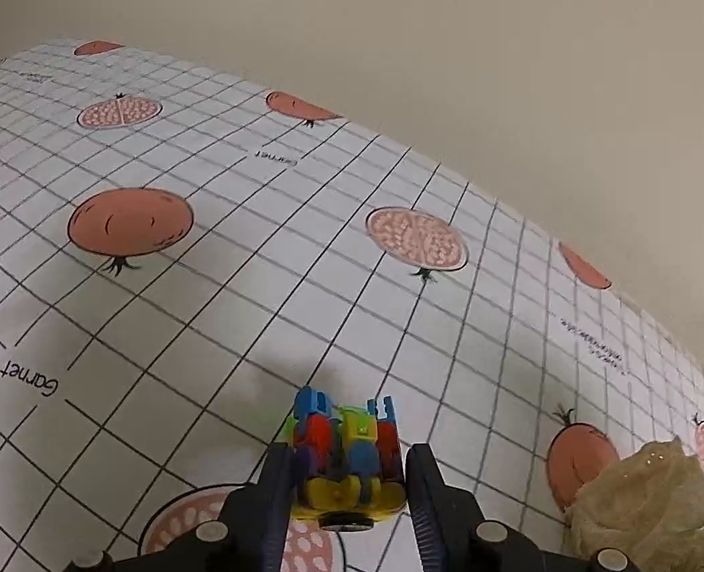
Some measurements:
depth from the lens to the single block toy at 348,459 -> 10.6 centimetres
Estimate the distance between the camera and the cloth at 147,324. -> 16.1 centimetres
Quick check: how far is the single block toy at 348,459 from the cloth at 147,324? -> 10.9 centimetres
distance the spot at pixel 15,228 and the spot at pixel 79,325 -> 8.8 centimetres
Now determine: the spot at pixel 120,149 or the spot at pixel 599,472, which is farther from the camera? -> the spot at pixel 120,149
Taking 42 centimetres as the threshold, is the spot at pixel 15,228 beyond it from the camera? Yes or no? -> no
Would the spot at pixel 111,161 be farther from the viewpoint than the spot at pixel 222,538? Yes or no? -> yes
